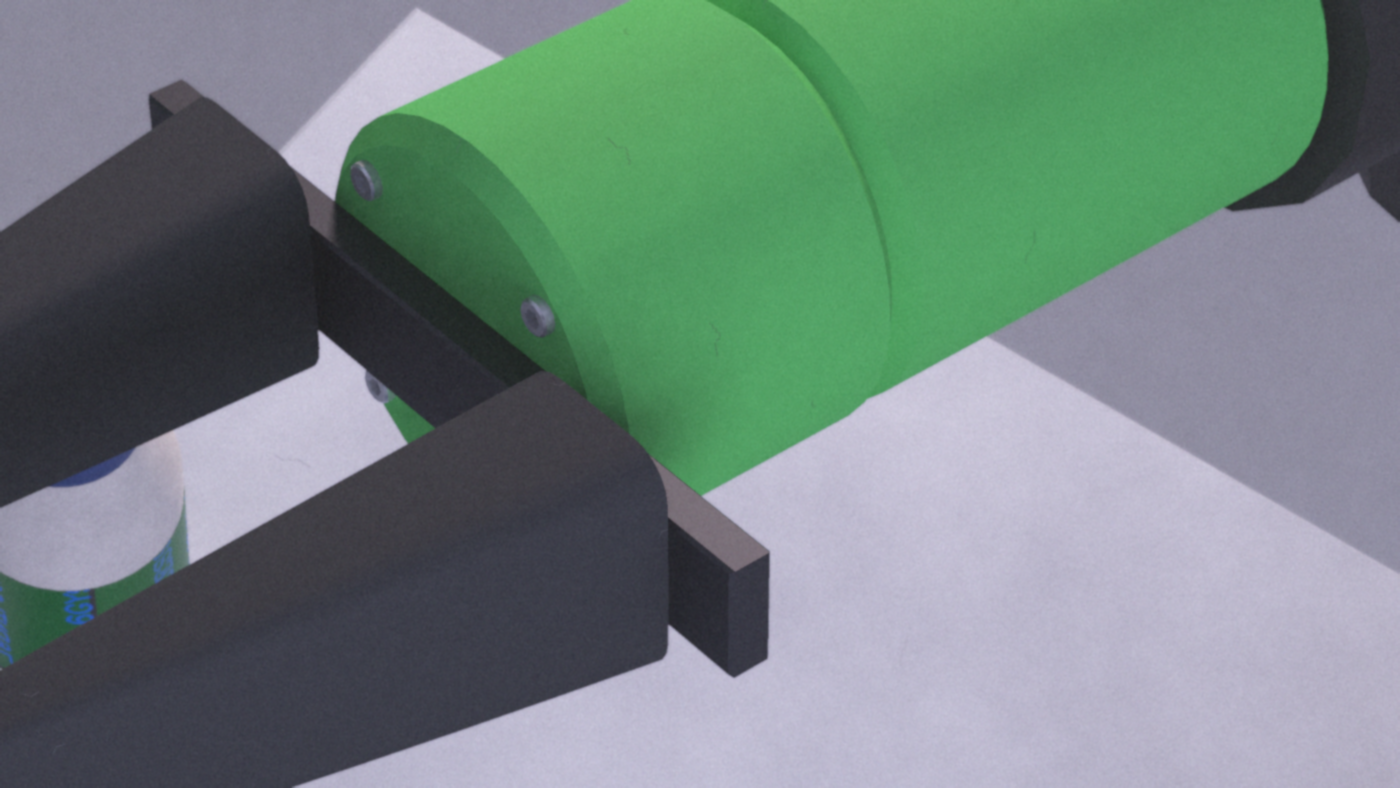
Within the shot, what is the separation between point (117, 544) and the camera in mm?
745

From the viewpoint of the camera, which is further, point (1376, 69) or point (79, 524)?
point (79, 524)

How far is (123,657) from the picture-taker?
41.6cm

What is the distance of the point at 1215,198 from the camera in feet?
1.70

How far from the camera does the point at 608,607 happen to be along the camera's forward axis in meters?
0.44

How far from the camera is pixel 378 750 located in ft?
1.43

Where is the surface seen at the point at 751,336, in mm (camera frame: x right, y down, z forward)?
(6, -7, 464)

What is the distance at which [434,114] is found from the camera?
46.4 cm

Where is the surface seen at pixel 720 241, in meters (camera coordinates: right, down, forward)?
(0.002, -0.018, 0.460)

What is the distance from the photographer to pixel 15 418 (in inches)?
18.24

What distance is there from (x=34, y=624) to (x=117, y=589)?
0.02 m

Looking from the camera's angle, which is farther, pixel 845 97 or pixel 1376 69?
pixel 1376 69

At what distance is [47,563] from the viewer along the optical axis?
743mm

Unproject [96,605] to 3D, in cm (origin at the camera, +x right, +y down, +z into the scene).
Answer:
(-11.7, 4.1, 75.7)

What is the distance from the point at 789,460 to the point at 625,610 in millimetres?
406

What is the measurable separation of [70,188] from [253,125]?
5.181ft

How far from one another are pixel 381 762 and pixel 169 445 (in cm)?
8.8

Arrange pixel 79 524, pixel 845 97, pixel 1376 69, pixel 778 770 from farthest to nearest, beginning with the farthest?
pixel 778 770
pixel 79 524
pixel 1376 69
pixel 845 97

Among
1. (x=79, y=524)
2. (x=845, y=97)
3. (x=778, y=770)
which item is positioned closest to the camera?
(x=845, y=97)

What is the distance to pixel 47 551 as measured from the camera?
29.20 inches

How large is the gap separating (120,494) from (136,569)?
21 millimetres

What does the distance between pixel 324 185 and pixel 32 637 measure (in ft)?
0.51
